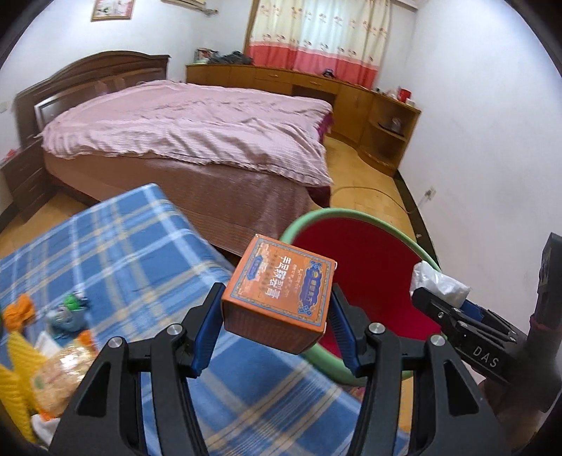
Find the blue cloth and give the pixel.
(x=116, y=246)
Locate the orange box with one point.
(x=279, y=296)
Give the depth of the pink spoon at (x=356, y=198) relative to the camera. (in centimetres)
I don't see the pink spoon anywhere in the frame.
